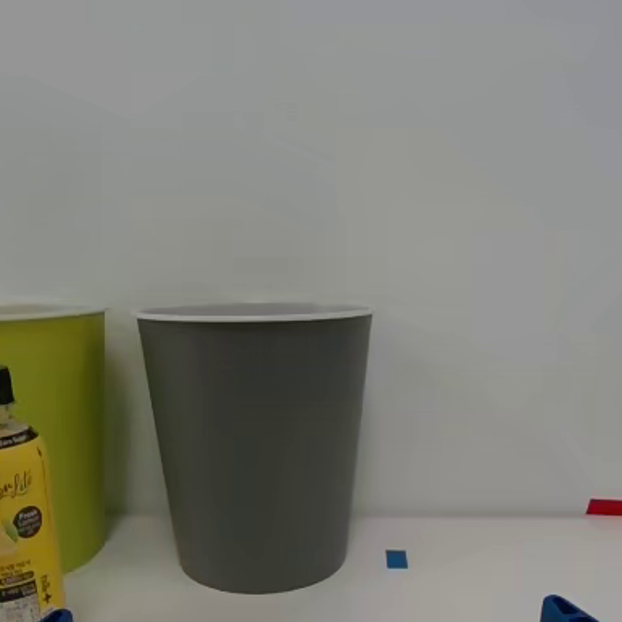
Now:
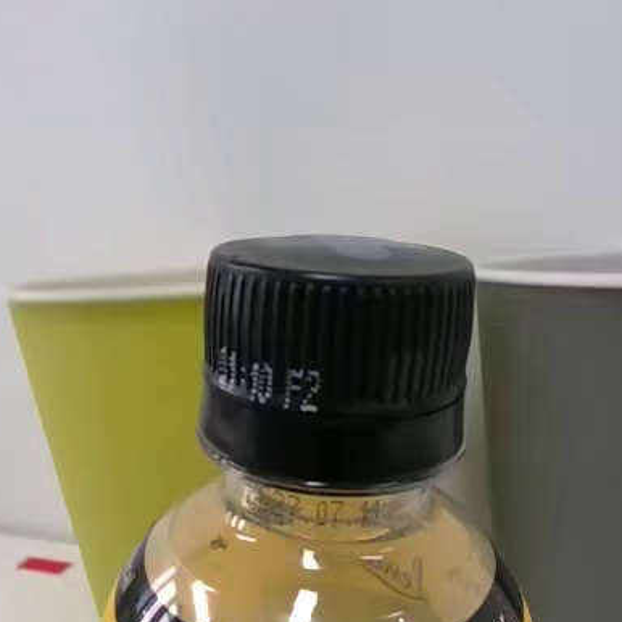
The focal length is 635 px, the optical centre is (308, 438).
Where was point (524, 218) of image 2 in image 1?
[183, 283]
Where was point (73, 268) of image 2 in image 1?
out of view
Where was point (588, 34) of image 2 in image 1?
[204, 187]
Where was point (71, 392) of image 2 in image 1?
out of view
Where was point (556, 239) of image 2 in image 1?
[202, 295]
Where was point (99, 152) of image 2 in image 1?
out of view
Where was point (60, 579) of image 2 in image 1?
out of view
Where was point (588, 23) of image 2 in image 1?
[203, 182]
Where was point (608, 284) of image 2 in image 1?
[167, 321]
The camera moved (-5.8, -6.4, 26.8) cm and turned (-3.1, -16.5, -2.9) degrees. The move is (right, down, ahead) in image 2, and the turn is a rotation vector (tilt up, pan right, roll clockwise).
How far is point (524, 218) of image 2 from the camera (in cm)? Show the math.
Match in image 1: (183, 283)
Lens distortion: small
Corrected for the turn = (183, 283) rotated by (3.1, 16.5, 2.9) degrees = (376, 247)
Shift in x = 376 - 524 = -148 px
Pixels from centre = 376 - 308 = 68 px
Depth = (focal length * move right - pixels from centre * move ahead) / shift = (635 * (-5.8) - 68 * 26.8) / (-148) = (-3683 - 1822.4) / (-148) = -5505.4 / (-148) = 37.2 cm
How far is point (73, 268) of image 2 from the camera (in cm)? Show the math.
Match in image 1: out of view, so can't triangulate
Estimated depth ≈ 45.6 cm
